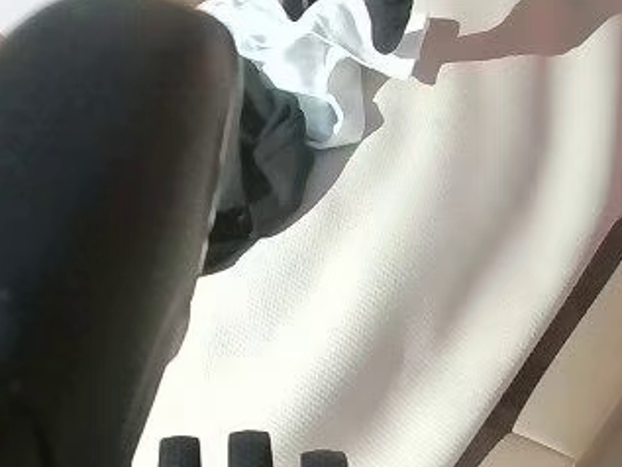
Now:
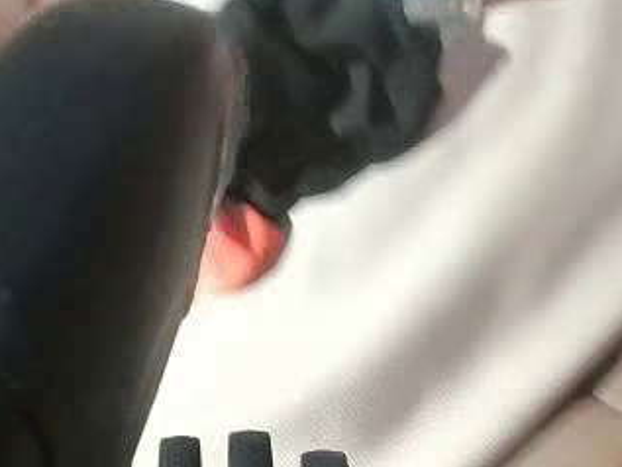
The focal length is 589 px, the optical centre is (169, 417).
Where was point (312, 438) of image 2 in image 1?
out of view
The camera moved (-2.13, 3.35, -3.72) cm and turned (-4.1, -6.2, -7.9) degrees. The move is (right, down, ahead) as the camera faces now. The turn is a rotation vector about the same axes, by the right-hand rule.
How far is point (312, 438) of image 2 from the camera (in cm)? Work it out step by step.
Match in image 1: out of view, so can't triangulate
Depth ≈ 46.6 cm
